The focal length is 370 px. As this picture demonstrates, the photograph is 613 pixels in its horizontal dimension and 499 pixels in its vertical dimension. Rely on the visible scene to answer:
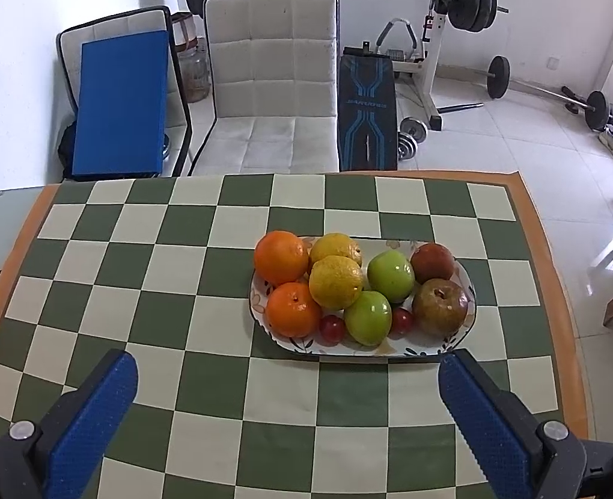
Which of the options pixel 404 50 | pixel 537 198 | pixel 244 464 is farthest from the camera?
pixel 404 50

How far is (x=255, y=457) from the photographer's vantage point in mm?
337

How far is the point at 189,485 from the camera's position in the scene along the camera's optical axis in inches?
12.39

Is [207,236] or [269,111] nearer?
[207,236]

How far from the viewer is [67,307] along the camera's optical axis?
42.6 cm

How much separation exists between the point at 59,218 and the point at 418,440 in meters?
0.614

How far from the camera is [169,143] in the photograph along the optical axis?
3.382 feet

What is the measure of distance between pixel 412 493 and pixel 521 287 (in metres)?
0.306

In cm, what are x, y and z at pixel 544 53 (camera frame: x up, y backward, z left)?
(129.2, -183.8, -162.6)

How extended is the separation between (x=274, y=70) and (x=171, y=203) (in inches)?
26.57

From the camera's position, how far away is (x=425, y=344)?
39.3 cm

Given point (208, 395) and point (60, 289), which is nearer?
point (208, 395)

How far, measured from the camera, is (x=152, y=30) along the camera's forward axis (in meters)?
0.859

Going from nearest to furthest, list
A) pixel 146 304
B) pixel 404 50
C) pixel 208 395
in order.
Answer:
pixel 208 395 → pixel 146 304 → pixel 404 50

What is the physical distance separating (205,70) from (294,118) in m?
1.128

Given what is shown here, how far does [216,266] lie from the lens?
0.467m

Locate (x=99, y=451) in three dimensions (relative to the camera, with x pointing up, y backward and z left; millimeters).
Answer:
(-53, -75, 53)

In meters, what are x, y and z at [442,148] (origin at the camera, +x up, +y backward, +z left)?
(0.488, -1.681, -0.670)

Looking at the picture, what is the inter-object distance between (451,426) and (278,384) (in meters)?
0.200

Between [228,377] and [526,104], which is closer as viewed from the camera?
[228,377]

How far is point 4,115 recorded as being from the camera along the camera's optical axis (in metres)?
0.687

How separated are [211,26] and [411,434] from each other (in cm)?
107.0

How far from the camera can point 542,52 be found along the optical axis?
1.838 metres
